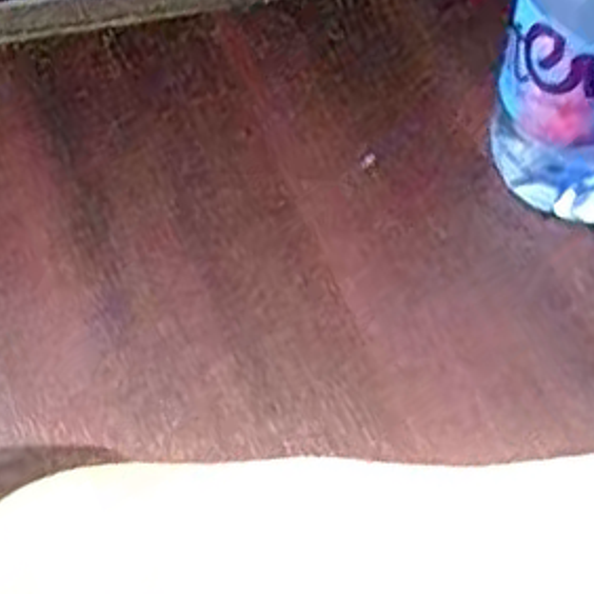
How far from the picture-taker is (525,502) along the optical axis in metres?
0.157

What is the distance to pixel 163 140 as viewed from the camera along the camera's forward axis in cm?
61.2

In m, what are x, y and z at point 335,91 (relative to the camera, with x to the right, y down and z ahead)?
(0.020, -0.104, 0.632)

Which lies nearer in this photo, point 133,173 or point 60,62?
point 60,62

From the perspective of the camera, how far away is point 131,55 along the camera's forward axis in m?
0.571

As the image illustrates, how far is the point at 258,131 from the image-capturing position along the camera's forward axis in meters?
0.630

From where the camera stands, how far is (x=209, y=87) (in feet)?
1.967

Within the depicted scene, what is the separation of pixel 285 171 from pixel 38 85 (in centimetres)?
14.7

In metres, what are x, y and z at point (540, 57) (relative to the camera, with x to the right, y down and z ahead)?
(0.084, -0.083, 0.436)

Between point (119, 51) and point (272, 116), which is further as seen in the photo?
point (272, 116)

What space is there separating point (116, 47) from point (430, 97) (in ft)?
0.581

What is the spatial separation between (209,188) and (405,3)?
0.444ft

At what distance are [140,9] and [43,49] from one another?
0.048 metres

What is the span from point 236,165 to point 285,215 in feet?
0.147

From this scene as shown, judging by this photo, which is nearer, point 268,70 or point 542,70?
point 542,70

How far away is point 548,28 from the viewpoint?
16.89 inches

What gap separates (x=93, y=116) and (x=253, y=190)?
10.2 cm

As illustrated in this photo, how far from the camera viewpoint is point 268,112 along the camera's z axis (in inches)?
24.59

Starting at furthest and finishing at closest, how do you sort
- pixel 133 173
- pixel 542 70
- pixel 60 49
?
pixel 133 173, pixel 60 49, pixel 542 70

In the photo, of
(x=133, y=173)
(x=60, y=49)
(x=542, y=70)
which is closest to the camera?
(x=542, y=70)

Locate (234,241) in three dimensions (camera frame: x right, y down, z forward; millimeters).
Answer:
(-33, -30, 665)

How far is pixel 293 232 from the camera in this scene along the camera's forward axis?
26.59 inches

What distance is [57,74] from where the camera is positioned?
563 millimetres
